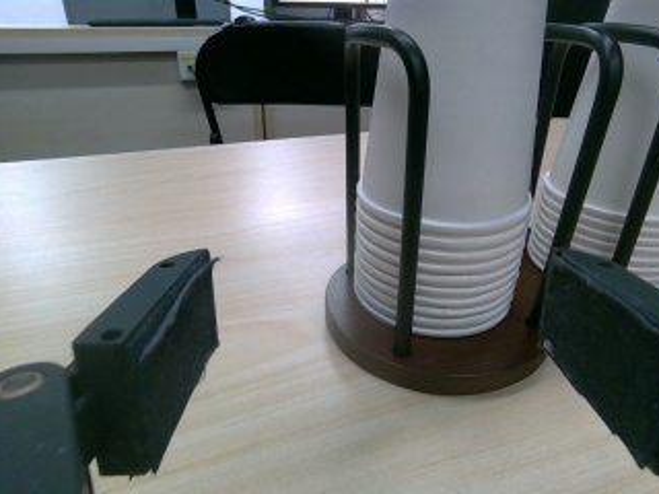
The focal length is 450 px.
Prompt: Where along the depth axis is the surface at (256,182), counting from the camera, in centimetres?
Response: 39.8

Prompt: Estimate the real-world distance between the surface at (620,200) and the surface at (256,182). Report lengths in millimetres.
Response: 282

